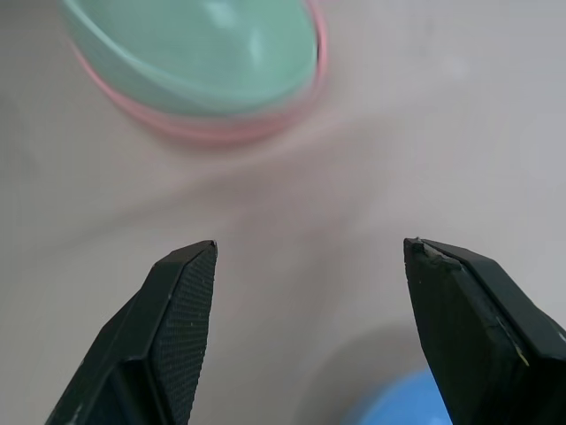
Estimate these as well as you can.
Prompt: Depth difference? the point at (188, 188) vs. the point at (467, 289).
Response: Close to 13.7 cm.

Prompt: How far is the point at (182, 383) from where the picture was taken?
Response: Maybe 7.0 cm.

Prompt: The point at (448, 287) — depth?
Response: Looks like 7.3 cm.

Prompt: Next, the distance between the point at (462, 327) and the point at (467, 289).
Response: I get 0.7 cm.

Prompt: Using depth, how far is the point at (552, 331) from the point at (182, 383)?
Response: Approximately 6.8 cm.

